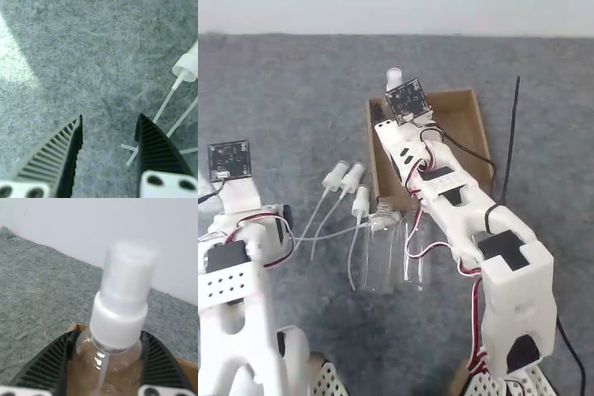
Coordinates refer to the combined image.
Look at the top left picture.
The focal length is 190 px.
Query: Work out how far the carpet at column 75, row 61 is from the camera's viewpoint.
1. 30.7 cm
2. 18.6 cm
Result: 2.
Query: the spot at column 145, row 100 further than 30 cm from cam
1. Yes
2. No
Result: 2.
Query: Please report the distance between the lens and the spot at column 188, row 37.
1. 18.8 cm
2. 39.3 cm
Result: 1.
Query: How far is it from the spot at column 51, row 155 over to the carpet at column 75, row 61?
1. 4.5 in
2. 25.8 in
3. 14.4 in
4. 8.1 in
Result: 1.
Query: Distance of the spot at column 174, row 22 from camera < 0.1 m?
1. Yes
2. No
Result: 2.
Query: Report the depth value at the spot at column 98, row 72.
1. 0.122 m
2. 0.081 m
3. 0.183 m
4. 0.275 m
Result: 3.
